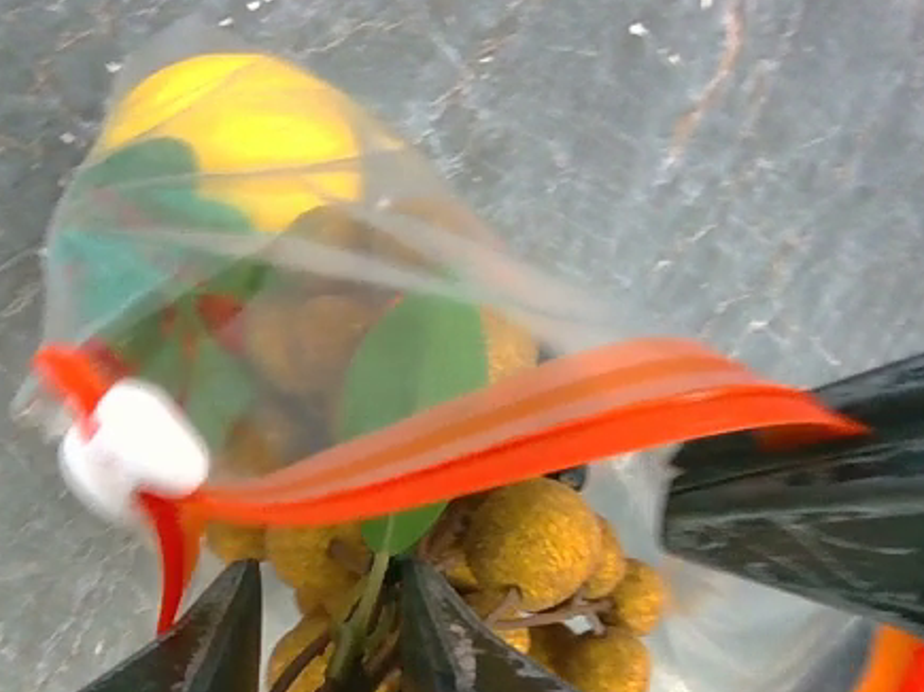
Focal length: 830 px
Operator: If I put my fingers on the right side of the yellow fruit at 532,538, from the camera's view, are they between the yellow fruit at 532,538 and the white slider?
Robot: no
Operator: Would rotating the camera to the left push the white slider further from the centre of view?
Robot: no
